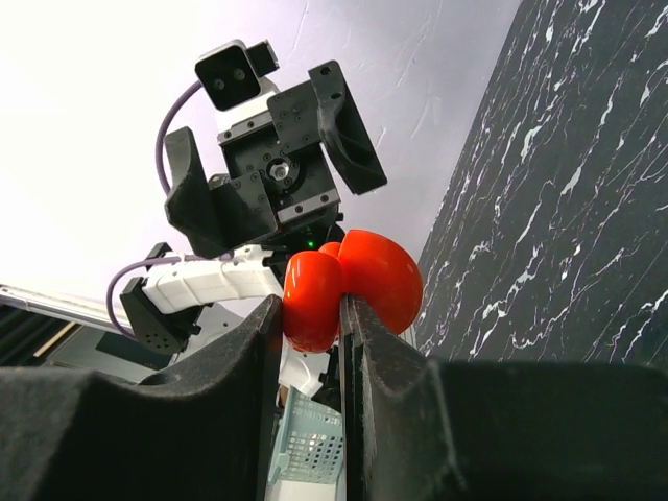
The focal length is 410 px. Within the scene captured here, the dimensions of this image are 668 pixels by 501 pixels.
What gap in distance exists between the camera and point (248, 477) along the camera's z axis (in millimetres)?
79

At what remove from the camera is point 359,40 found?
2.232 feet

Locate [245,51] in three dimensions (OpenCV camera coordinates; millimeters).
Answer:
(-68, -155, 311)

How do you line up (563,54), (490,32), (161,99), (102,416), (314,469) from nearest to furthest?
(102,416)
(563,54)
(490,32)
(161,99)
(314,469)

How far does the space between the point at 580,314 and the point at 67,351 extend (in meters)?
3.27

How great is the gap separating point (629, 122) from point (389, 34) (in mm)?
479

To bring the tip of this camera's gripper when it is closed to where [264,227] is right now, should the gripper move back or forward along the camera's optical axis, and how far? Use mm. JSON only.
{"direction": "forward", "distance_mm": 142}

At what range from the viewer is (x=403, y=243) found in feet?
2.77

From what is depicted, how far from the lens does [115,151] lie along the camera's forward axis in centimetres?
81.0

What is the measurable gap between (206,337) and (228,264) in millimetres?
146

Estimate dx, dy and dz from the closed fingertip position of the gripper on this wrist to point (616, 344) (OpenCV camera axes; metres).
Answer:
(0.183, 0.039, 0.103)

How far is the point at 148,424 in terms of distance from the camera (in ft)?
0.14

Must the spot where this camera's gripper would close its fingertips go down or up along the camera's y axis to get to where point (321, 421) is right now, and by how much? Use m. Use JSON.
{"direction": "down", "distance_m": 0.381}

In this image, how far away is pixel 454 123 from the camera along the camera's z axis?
72.5 cm

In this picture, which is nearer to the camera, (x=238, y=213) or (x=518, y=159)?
(x=238, y=213)

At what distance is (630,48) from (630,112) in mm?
63

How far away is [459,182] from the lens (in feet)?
2.23

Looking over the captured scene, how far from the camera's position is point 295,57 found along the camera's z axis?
0.70 metres

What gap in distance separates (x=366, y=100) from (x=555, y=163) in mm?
414

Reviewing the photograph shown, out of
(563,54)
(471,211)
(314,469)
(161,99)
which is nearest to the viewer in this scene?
(563,54)

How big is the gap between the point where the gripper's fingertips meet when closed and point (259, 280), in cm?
29.7

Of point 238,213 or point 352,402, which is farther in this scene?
point 238,213

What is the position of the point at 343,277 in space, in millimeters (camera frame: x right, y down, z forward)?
(3, 8, 141)

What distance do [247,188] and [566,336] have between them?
258mm

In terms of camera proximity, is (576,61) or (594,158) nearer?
(594,158)

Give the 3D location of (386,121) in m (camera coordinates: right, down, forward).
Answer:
(0.093, -0.238, 0.735)

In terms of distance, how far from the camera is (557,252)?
34.1cm
